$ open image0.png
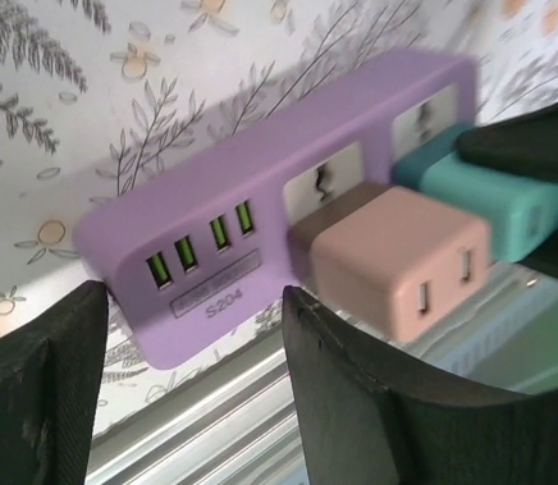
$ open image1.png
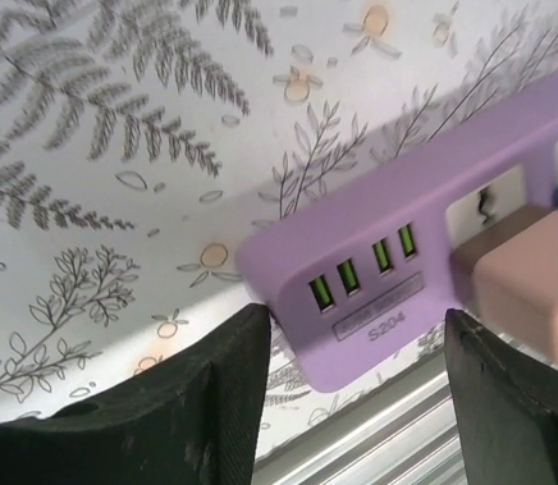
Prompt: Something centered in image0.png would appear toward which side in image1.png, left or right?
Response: Right

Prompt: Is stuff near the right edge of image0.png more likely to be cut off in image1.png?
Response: Yes

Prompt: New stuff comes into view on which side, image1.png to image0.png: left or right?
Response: Right

